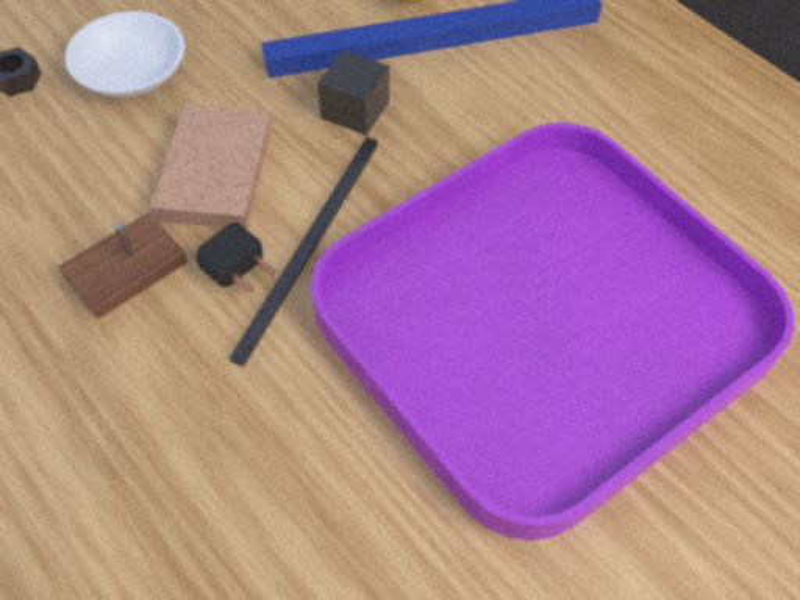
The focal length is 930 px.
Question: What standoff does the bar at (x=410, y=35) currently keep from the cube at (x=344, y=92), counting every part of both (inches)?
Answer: 0.9

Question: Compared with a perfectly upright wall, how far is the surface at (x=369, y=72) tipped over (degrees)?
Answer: 89

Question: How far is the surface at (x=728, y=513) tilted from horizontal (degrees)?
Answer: 0

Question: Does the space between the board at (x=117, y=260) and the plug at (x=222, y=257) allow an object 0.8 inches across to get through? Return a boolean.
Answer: False

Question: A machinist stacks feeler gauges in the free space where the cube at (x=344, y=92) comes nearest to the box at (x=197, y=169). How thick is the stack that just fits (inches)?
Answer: 1.4

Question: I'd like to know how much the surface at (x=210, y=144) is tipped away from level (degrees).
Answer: 0

